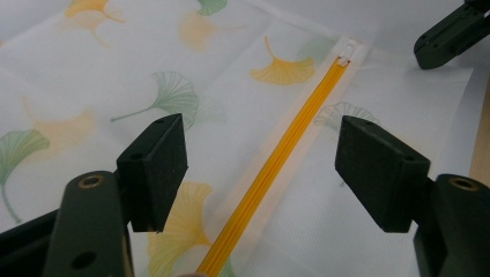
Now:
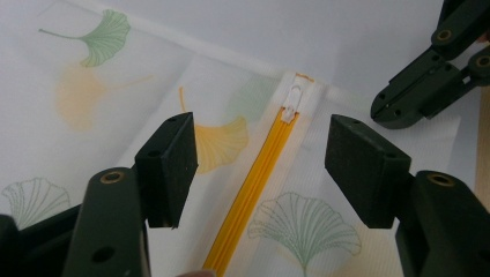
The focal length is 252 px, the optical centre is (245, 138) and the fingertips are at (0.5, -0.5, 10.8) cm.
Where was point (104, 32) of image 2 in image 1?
out of view
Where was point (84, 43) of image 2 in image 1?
[198, 1]
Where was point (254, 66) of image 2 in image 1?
[319, 30]
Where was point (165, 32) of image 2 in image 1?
[254, 2]
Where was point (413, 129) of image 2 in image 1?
[440, 71]
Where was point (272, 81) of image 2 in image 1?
[331, 41]
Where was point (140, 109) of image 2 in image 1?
[238, 44]
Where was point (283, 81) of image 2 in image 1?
[339, 41]
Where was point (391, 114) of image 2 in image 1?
[429, 48]
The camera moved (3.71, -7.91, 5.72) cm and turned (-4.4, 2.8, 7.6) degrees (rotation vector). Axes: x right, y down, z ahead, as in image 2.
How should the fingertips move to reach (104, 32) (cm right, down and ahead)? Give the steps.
Same point in image 1: out of view, so can't triangulate
Estimated depth ≈ 18.3 cm
Right of the camera = (x - centre x) × depth / focal length = (104 - 245) × 18.3 / 252 = -10.2 cm
Down from the camera = (y - centre y) × depth / focal length = (32 - 138) × 18.3 / 252 = -7.7 cm
Offset = (right, down, depth) - fingertips = (-10.2, -7.7, 18.3) - (0.5, -0.5, 10.8) = (-10.7, -7.2, 7.5) cm
If I closed now, would that point be between the fingertips? no
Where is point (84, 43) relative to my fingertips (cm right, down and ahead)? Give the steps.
Same point in image 1: (198, 1)
Lens distortion: small
Corrected for the turn = (198, 1) rotated by (4.4, -2.8, -7.6) degrees = (163, -18)
Shift in x = 163 - 84 = 79 px
Pixels from centre = 163 - 245 = -82 px
Depth = (focal length × move right - pixels from centre × move ahead) / shift = (252 × 3.71 - (-82) × 5.72) / 79 = (934.92 - (-469.04)) / 79 = 1403.96 / 79 = 17.8 cm
Right of the camera ≈ -11.5 cm
Down from the camera ≈ -6.8 cm
Offset = (right, down, depth) - fingertips = (-11.5, -6.8, 17.8) - (0.5, -0.5, 10.8) = (-12.0, -6.3, 7.0) cm
If I closed now, would that point be between the fingertips? no
